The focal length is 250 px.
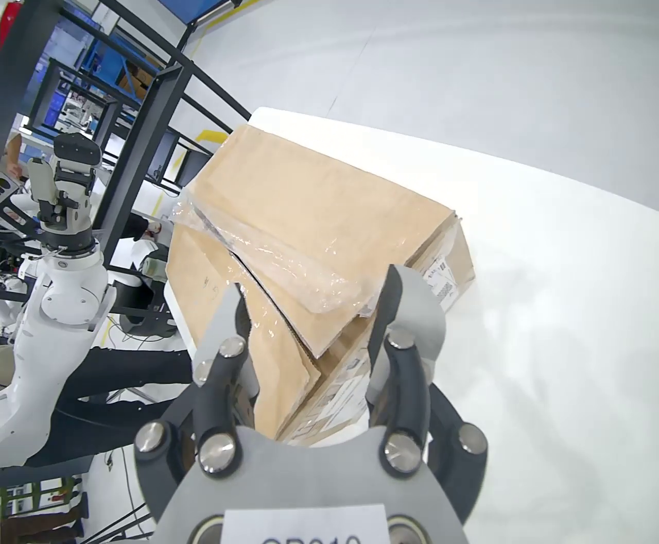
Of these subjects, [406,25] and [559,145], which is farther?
[406,25]

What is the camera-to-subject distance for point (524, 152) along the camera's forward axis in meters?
0.77

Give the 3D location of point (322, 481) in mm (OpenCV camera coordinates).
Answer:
(0, 46, 55)

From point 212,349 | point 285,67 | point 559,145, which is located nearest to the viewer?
point 212,349

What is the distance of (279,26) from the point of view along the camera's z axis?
1973 millimetres

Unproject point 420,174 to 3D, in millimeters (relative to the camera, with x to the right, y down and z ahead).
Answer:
(138, -140, 339)

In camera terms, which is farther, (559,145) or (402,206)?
(559,145)

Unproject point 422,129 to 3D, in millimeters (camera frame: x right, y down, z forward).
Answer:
(428, -622, 1013)

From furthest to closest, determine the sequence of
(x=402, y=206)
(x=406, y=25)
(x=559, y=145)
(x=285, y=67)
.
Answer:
(x=285, y=67) → (x=406, y=25) → (x=559, y=145) → (x=402, y=206)

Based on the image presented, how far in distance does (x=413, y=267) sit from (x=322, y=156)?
5.21 inches

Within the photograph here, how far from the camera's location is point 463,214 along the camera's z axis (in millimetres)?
294

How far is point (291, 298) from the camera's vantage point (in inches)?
7.22

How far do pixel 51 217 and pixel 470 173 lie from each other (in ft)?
1.86

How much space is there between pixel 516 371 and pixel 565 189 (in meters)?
0.19

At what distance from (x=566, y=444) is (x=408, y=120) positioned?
1.21 m

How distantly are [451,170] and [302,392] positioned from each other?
1.047ft

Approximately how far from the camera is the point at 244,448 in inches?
2.36

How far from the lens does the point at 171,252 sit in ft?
1.19

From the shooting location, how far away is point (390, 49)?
120.3 centimetres

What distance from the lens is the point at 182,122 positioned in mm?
2573

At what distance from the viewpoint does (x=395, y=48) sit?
118.3 centimetres

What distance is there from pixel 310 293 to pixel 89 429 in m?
0.94

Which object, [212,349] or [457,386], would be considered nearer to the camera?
[212,349]
